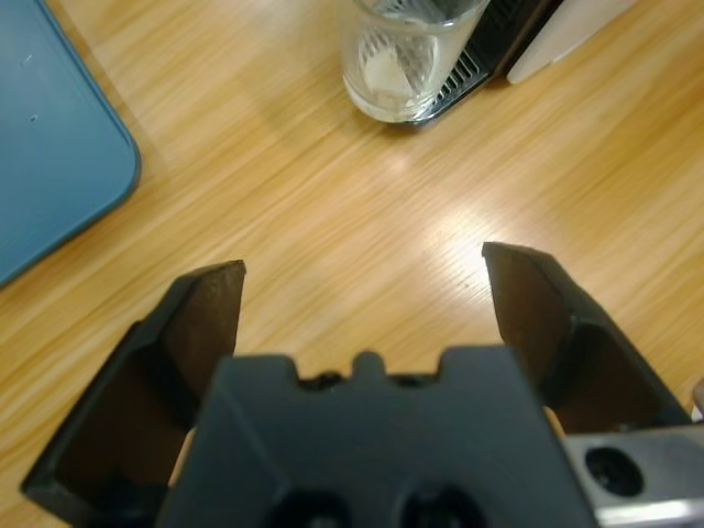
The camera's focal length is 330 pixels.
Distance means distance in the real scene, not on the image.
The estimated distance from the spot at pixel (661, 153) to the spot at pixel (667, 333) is 13.8 cm.
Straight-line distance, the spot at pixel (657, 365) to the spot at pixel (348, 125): 29.2 cm.
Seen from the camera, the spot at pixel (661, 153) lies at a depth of 24.5 cm.
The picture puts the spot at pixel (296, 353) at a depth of 22.9 cm.
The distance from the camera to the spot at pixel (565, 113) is 24.1 cm.
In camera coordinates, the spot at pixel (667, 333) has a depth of 24.5 cm.
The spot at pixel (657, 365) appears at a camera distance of 24.4 cm.
